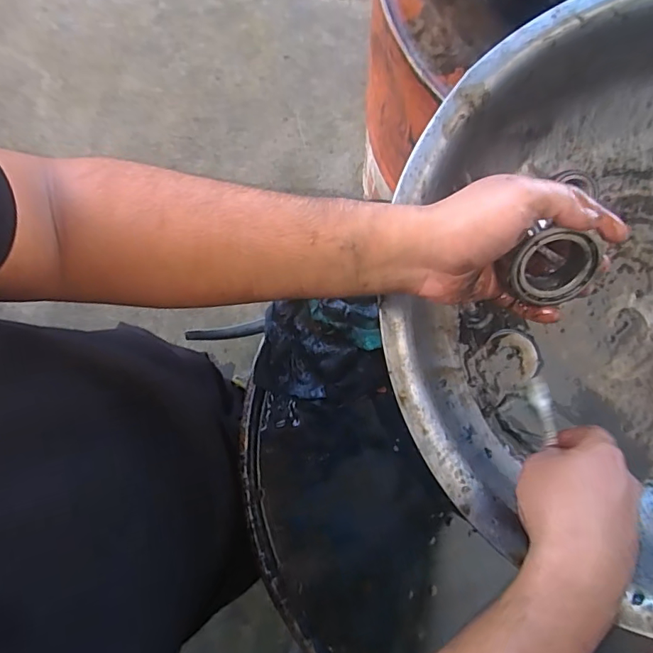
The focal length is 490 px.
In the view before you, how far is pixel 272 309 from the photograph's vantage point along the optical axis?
0.49 m

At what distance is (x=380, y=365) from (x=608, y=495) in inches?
9.56

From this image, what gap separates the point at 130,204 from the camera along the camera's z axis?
0.29m

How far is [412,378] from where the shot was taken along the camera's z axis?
1.230ft

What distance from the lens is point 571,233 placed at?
31.8 centimetres

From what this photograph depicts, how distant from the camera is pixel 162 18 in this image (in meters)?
1.58

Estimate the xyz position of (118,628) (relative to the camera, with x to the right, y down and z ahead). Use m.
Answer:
(-0.107, 0.155, 0.253)

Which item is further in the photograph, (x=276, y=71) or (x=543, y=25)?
(x=276, y=71)

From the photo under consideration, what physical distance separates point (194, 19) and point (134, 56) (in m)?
0.23

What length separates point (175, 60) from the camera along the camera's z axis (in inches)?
61.31

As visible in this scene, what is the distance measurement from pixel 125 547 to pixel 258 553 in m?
0.20

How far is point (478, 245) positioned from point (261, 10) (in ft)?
5.61

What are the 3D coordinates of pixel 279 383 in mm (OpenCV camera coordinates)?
(-48, 59, 500)

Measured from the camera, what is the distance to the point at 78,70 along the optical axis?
157.4 cm

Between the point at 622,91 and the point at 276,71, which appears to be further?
the point at 276,71

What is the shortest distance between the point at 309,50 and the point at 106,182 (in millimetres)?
1558

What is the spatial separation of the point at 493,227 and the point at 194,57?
1.59 metres

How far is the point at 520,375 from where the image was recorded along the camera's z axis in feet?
1.64

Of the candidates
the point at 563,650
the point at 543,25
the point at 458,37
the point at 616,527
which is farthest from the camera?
the point at 458,37

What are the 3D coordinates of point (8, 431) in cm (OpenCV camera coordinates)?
(-13.7, 4.5, 21.3)

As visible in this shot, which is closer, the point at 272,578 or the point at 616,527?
the point at 616,527

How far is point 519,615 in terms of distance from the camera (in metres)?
0.26

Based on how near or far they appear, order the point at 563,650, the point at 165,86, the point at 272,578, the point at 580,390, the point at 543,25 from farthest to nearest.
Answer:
the point at 165,86, the point at 580,390, the point at 272,578, the point at 543,25, the point at 563,650
